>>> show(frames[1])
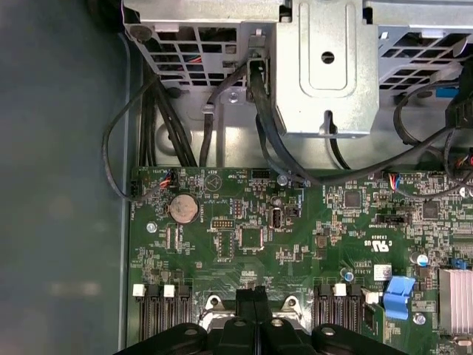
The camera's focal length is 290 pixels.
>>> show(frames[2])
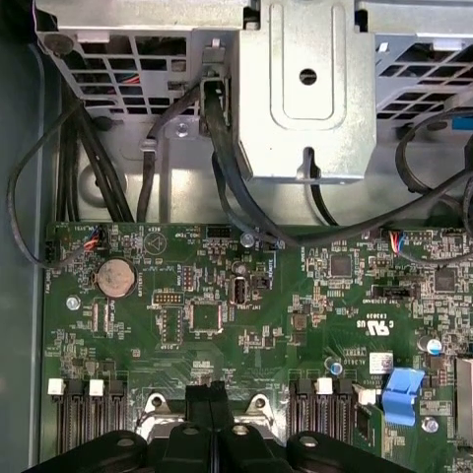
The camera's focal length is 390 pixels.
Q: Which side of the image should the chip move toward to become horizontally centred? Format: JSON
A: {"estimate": "left"}
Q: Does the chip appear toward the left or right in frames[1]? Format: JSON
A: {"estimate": "right"}
